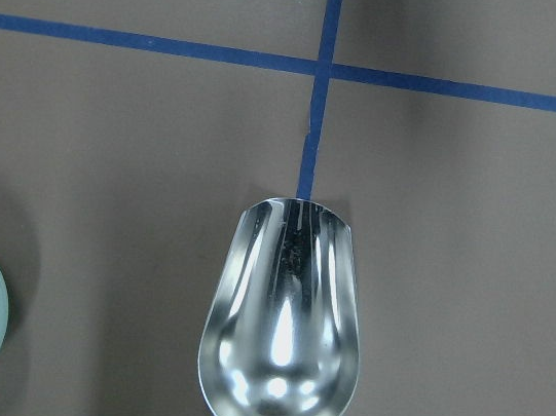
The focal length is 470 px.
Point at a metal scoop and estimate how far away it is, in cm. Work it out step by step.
Location: (280, 346)
Endpoints: (207, 322), (357, 322)
Size in the image = 357 - 207 = 150 px
Real size ≈ 9.6 cm
Distance from the camera = focal length * real size / size in the image = 470 * 9.6 / 150 = 30.1 cm
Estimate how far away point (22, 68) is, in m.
0.323
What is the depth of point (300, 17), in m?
0.321
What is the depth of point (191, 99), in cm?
32.3
